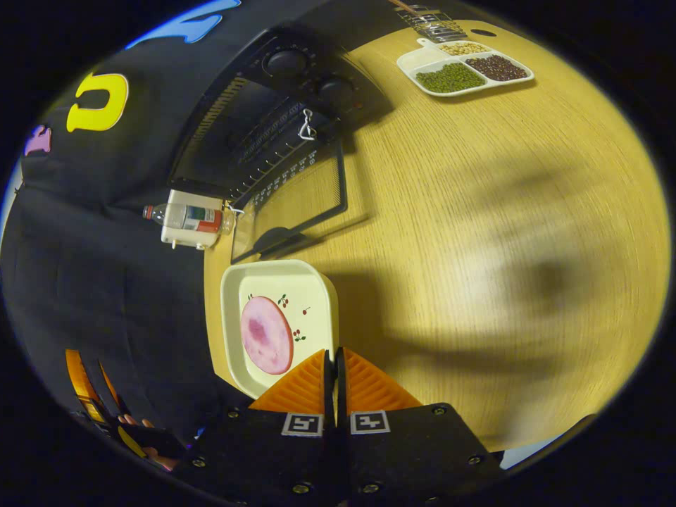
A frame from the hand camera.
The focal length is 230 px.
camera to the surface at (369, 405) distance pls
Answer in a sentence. Seen from the camera, the surface at (369, 405) lies at a depth of 7.5 centimeters.
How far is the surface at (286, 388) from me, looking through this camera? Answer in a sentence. As far as I can tell, the surface at (286, 388) is 9.0 centimeters from the camera.
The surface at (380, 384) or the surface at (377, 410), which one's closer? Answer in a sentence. Of the surface at (377, 410) and the surface at (380, 384), the shallower in depth is the surface at (377, 410).
